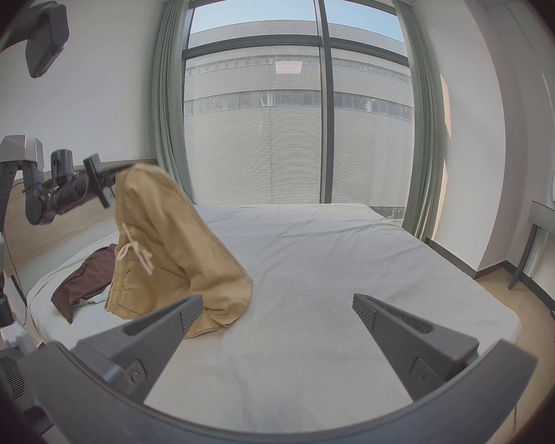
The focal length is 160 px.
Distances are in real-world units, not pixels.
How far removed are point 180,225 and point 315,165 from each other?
1437 mm

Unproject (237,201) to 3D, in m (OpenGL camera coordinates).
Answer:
(-0.401, 0.202, -1.586)

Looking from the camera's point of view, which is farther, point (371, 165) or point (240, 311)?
point (371, 165)

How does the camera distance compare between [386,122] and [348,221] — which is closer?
[348,221]

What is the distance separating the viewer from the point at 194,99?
1230 millimetres

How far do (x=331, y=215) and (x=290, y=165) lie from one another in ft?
2.190

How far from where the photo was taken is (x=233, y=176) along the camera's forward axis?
1512mm

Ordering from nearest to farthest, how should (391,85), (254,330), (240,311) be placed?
(254,330), (240,311), (391,85)

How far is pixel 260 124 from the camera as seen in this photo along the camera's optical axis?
53.56 inches

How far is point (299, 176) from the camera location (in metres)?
1.523

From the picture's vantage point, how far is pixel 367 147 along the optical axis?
1.326m

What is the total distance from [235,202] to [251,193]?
18.5 cm

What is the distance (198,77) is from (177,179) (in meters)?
1.060

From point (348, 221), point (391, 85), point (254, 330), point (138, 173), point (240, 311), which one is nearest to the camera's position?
point (138, 173)

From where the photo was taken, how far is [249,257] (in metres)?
0.640

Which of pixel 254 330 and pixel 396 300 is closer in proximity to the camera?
pixel 254 330

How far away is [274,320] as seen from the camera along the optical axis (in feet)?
1.198

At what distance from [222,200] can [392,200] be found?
1783 millimetres

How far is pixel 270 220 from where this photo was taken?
1059 mm

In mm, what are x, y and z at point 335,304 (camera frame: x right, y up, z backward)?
(156, -226, -399)

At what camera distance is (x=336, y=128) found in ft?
4.170

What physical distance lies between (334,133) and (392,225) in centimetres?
92.8

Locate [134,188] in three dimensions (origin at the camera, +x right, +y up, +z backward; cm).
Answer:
(-26.4, 5.9, -23.3)
